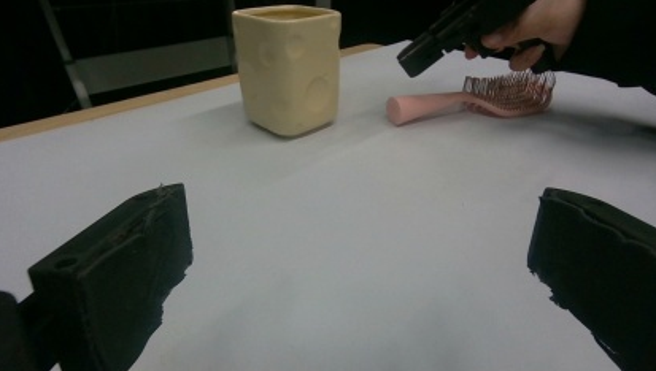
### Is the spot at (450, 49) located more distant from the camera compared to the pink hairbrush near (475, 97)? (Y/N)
N

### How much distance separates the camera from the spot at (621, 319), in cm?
6.7

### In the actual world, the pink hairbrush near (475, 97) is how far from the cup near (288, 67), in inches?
8.9

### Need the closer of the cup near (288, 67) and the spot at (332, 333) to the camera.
spot at (332, 333)

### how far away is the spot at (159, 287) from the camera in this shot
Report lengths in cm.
7.5

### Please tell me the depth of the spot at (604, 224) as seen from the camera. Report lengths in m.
0.070

